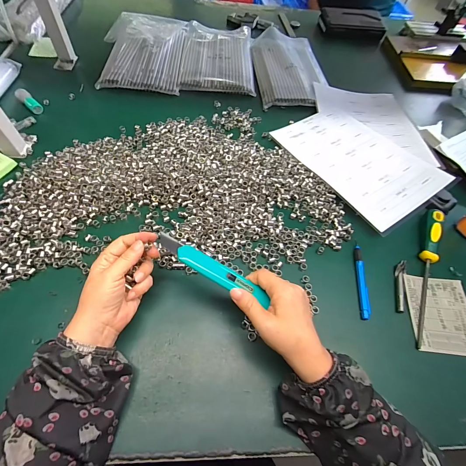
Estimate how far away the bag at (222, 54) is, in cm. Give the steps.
Edge pixels: (180, 63), (252, 63)
Actual size across the line of sight ≈ 19.1 cm
Apparent size = 252 - 180 = 72 px
Focal length ≈ 270 px
Distance = focal length × actual size / apparent size = 270 × 19.1 / 72 = 71.6 cm
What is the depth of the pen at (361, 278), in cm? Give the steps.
Edge pixels: (357, 245), (366, 320)
Actual size across the line of sight ≈ 11.4 cm
Apparent size = √((366 - 357)² + (320 - 245)²) = 76 px
Distance = focal length × actual size / apparent size = 270 × 11.4 / 76 = 40.5 cm
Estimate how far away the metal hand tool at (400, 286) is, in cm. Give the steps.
Edge pixels: (400, 261), (398, 313)
Actual size across the line of sight ≈ 7.8 cm
Apparent size = √((400 - 398)² + (313 - 261)²) = 52 px
Distance = focal length × actual size / apparent size = 270 × 7.8 / 52 = 40.5 cm
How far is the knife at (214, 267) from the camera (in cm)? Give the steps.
Edge pixels: (158, 239), (270, 303)
Actual size across the line of sight ≈ 14.7 cm
Apparent size = √((270 - 158)² + (303 - 239)²) = 129 px
Distance = focal length × actual size / apparent size = 270 × 14.7 / 129 = 30.8 cm
